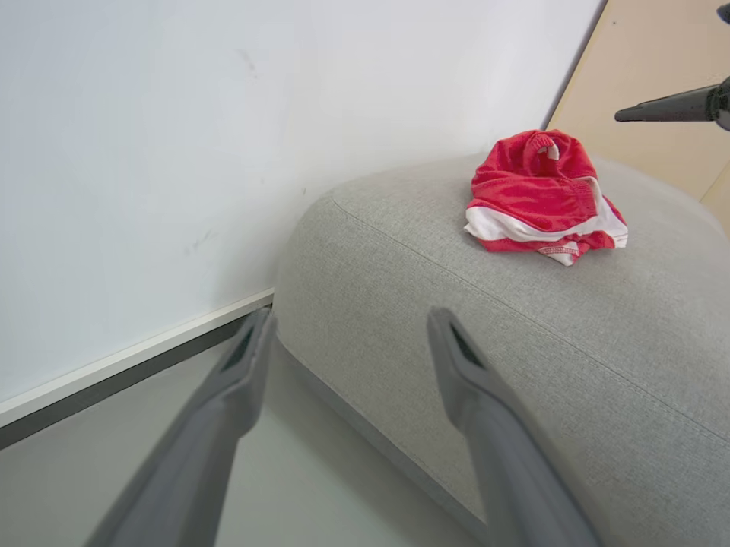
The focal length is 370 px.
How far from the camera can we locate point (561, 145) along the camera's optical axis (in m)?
0.425

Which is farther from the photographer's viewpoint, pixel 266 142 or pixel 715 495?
pixel 266 142

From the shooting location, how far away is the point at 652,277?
0.404 meters

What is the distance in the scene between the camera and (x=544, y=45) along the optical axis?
1.126m

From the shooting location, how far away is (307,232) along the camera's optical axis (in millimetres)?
460

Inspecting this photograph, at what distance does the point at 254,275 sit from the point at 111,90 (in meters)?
0.349

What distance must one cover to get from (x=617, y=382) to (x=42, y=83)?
0.536 meters

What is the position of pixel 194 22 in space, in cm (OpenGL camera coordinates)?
(-16.9, 24.9, -36.1)

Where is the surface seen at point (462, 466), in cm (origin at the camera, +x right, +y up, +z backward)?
(10.2, -20.3, -38.7)

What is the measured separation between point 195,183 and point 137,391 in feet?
1.047

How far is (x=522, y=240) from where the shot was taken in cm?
37.8

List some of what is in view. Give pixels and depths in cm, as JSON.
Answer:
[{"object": "clothing", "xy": [539, 197], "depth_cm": 38.2}, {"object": "seat", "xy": [539, 364], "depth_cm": 33.1}]

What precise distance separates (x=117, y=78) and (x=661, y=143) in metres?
1.523

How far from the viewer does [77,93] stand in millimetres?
311

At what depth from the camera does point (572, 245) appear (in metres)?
0.388

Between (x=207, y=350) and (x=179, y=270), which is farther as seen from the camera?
(x=207, y=350)

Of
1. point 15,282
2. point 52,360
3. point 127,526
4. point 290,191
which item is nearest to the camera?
point 127,526

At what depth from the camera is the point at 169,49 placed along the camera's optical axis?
0.354 m
